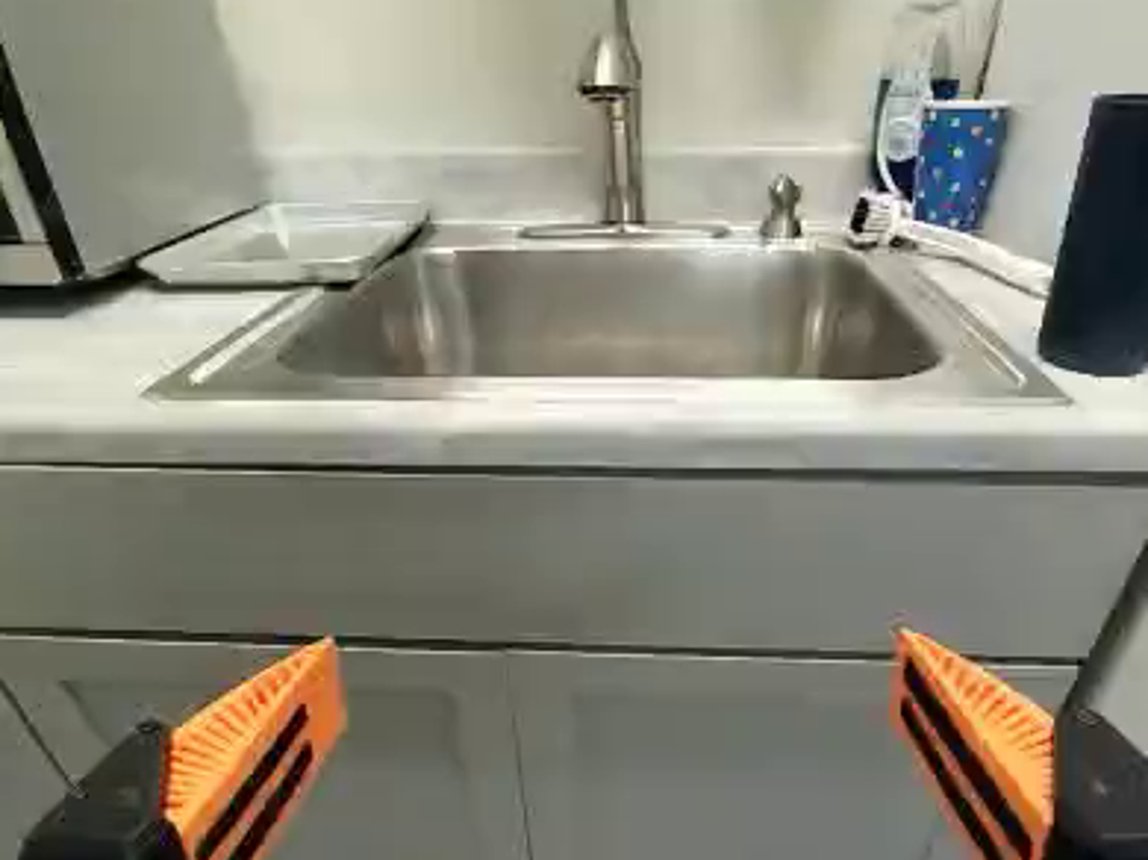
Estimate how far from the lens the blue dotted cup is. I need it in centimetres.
It's 74.0 cm away.
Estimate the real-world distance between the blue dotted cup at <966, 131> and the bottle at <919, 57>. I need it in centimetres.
I get 14.1 cm.
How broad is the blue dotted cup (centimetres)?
About 8.1 cm.
